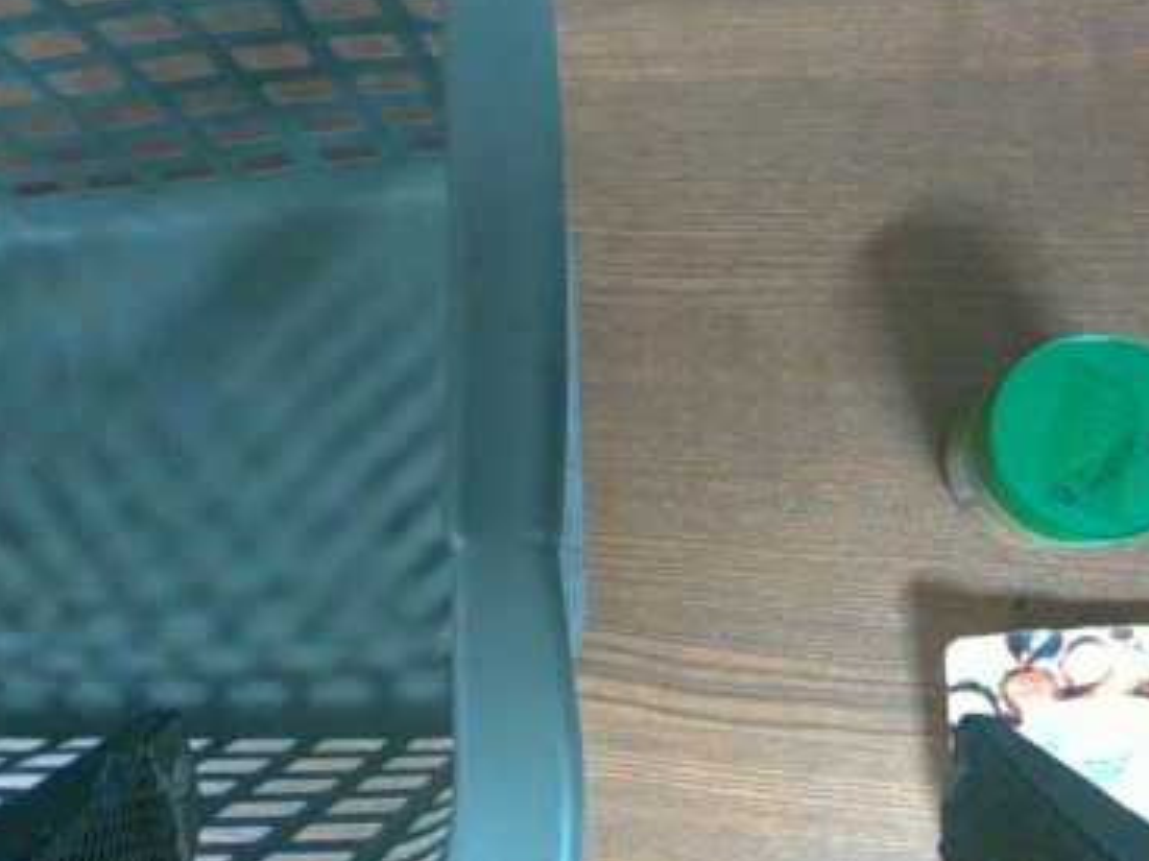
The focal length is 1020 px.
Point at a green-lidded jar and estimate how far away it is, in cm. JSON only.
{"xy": [1078, 446], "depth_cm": 31.8}
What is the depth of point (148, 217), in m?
0.46
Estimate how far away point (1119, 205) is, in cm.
40.6
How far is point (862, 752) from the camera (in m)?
0.39
